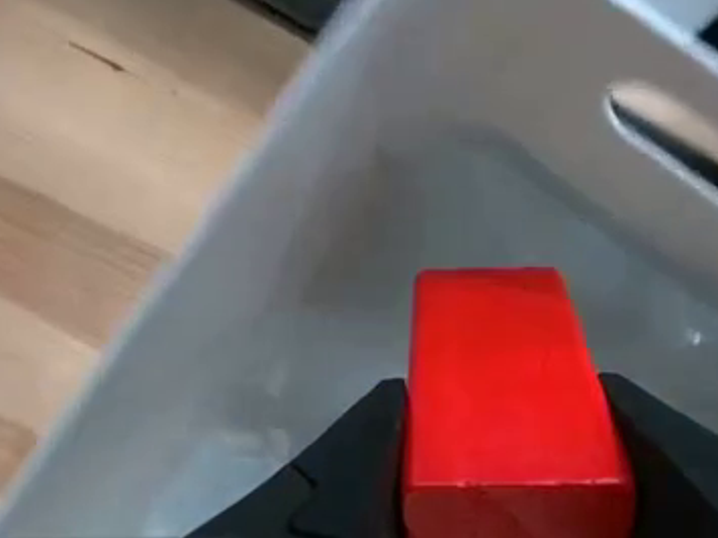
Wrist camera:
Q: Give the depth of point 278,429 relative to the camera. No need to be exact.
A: It's 7 in away.
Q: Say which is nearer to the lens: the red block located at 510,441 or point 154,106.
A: The red block located at 510,441, it seems.
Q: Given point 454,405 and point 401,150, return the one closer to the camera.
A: Point 454,405, it seems.
